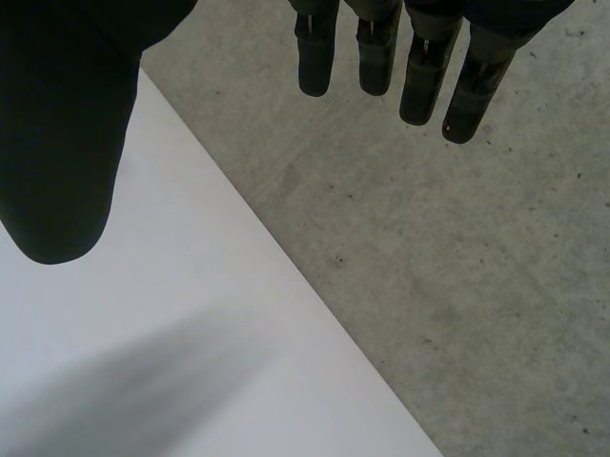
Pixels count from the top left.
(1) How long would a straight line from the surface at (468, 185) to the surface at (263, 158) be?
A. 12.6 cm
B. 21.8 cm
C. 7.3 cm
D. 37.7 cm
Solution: D.
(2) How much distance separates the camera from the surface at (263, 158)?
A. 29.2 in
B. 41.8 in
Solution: A.
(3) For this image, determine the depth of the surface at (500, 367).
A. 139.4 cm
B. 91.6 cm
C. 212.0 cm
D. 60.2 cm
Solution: D.
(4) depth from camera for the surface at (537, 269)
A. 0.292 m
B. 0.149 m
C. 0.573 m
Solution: C.
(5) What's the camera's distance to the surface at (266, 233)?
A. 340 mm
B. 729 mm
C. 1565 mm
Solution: B.
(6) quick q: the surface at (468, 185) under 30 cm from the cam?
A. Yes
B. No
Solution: B.
